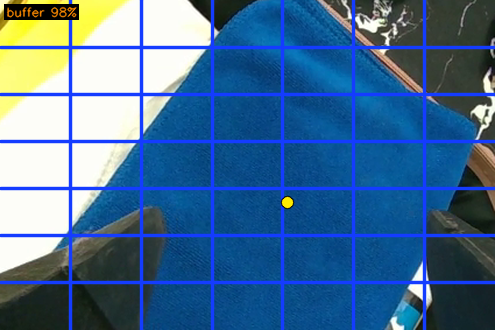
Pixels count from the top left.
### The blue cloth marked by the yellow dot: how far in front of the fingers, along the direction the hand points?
0.060 m

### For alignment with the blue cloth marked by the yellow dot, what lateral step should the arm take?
0.006 m to the left

